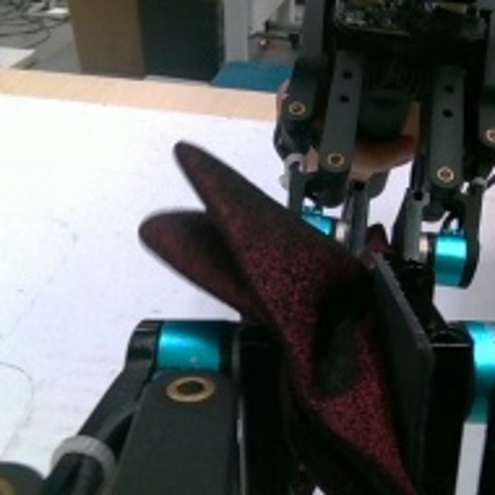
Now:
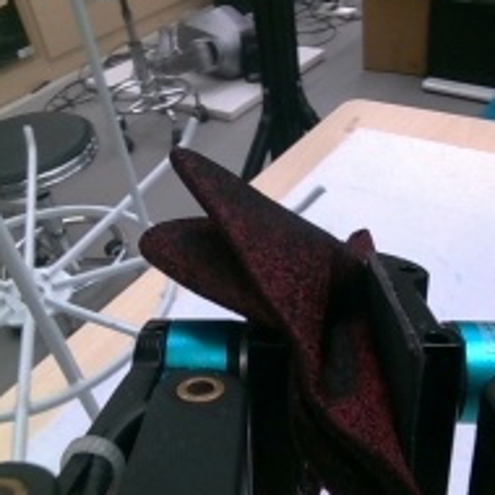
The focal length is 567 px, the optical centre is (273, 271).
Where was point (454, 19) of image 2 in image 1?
[163, 15]
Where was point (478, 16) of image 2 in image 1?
[185, 12]
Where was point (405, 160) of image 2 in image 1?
[37, 120]
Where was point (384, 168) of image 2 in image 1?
[10, 130]
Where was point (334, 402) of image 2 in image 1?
on the gripper
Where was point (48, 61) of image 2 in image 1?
out of view
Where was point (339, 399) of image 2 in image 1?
on the gripper
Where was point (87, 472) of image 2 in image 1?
on the gripper
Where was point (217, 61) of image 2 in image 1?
out of view
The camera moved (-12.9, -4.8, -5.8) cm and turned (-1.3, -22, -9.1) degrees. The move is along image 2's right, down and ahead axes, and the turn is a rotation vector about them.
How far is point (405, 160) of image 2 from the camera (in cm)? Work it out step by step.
Match in image 1: (37, 120)
Lens distortion: small
Without the rotation = (37, 120) rotated by (1.3, 22, 9.1) degrees = (291, 101)
Parallax in x = 291 - 405 = -114 px
Pixels from centre = 291 - 273 = 18 px
Depth = (focal length · move right - pixels from centre · move ahead) / parallax = (567 · (-12.9) - 18 · (-5.8)) / (-114) = (-7314.3 - (-104.4)) / (-114) = -7209.9 / (-114) = 63.2 cm
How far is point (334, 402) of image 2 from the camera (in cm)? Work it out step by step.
Match in image 1: it moves with the camera, so can't triangulate
Depth by eye ≈ 8.2 cm
